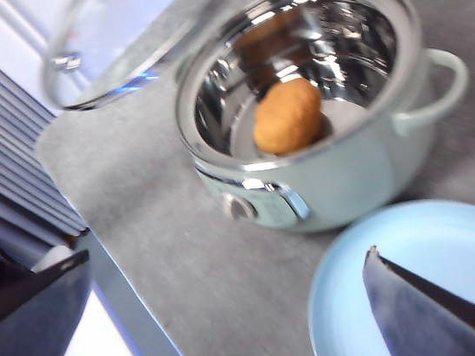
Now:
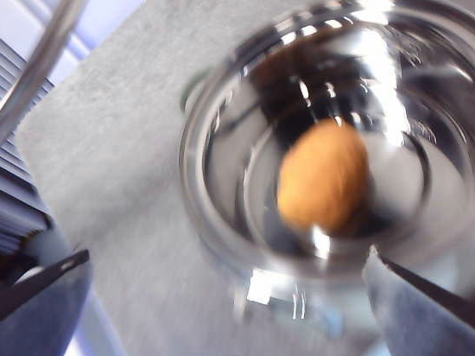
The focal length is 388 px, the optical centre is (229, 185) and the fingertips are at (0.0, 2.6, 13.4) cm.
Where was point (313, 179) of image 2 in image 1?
[279, 113]
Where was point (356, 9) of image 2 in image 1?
out of view
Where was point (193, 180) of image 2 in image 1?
[187, 121]
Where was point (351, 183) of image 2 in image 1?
[307, 114]
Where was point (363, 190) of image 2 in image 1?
[318, 124]
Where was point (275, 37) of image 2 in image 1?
[247, 21]
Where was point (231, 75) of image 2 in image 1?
[217, 49]
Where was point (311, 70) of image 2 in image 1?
[276, 47]
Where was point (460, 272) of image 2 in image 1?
[388, 155]
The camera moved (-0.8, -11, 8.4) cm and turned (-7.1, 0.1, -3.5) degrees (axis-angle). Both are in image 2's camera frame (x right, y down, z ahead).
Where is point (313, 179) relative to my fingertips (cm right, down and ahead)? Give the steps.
Match in image 1: (279, 113)
Lens distortion: small
Without the rotation = (279, 113) rotated by (7.1, -0.1, 3.5) degrees = (286, 65)
Parallax in y = 65 - 179 = -114 px
Pixels from centre = 65 - 185 = -120 px
Depth = (focal length * move down - pixels from centre * move ahead) / parallax = (388 * (-11) - (-120) * 8.4) / (-114) = (-4268 - (-1008)) / (-114) = -3260 / (-114) = 28.6 cm
Right of the camera = (x - centre x) * depth / focal length = (313 - 229) * 28.6 / 388 = 6.2 cm
Down from the camera = (y - centre y) * depth / focal length = (179 - 185) * 28.6 / 388 = -0.4 cm
From the fingertips = (right, down, depth) - fingertips = (6.2, -0.4, 28.6) - (0.0, 2.6, 13.4) = (6.2, -3.0, 15.2) cm
Between the fingers? no
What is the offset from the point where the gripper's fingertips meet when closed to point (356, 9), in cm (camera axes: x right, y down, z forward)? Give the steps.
Match in image 1: out of view, so can't triangulate
Estimated depth ≈ 30.5 cm
Right of the camera ≈ 9.9 cm
Down from the camera ≈ -13.7 cm
From the fingertips = (right, down, depth) - fingertips = (9.9, -13.7, 30.5) - (0.0, 2.6, 13.4) = (9.9, -16.3, 17.1) cm
Between the fingers? no
